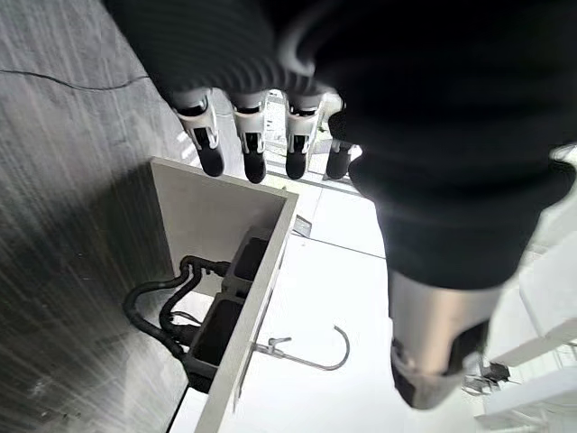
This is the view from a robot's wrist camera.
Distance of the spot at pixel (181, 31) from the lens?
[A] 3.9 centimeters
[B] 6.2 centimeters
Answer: B
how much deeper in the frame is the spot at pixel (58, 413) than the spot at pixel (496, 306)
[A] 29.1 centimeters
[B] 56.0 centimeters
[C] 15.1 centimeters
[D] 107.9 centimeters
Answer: D
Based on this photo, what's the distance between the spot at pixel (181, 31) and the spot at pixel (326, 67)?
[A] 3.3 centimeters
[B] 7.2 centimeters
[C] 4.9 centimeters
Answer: A
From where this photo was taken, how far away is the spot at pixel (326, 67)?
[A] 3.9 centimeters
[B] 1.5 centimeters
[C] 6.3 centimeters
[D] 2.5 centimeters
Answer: C
